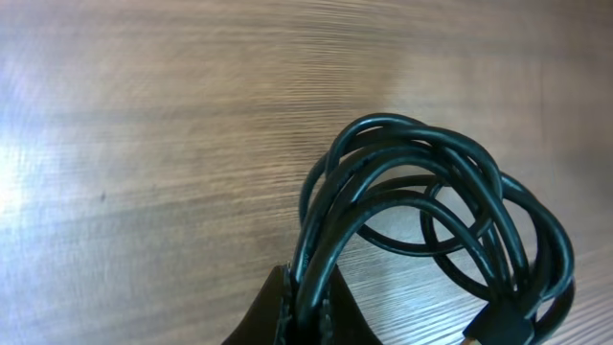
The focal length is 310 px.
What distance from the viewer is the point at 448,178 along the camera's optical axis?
0.117 meters

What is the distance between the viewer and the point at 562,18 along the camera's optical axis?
1.121 ft

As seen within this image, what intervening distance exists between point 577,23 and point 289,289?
17.96 inches

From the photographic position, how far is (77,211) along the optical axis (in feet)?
0.571

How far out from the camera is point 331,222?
9.4cm

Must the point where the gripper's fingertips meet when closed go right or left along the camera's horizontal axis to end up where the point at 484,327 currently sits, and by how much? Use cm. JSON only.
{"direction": "right", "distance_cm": 6.3}

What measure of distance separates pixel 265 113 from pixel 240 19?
6.6 cm

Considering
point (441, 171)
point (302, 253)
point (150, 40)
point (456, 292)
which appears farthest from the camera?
point (456, 292)

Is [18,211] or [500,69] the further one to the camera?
[500,69]

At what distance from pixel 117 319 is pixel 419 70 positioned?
0.284m

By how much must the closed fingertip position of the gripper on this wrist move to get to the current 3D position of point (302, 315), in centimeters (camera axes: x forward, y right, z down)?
(-1.9, 0.0, 0.1)

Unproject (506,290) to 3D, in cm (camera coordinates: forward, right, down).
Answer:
(11.0, 7.1, 4.2)

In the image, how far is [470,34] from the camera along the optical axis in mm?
290

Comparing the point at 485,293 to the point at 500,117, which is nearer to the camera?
the point at 485,293

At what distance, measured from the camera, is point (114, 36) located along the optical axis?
7.21 inches

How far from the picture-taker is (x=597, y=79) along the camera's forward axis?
1.190ft

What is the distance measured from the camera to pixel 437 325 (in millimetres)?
266

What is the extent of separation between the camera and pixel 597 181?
358 millimetres

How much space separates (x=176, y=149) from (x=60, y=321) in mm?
113

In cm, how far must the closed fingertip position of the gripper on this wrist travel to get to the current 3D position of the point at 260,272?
12.5

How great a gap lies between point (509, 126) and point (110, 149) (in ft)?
1.119

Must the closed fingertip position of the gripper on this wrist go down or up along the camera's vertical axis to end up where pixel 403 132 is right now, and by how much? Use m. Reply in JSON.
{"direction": "up", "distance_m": 0.048}

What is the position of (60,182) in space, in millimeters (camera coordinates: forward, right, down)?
(172, -138, 5)

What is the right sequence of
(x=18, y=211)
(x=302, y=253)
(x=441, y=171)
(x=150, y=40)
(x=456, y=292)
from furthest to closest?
(x=456, y=292) > (x=150, y=40) > (x=18, y=211) > (x=441, y=171) > (x=302, y=253)

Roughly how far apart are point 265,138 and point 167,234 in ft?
0.289

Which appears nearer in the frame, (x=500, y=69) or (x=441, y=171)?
(x=441, y=171)

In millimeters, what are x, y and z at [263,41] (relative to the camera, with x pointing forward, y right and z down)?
(216, -30, -92)
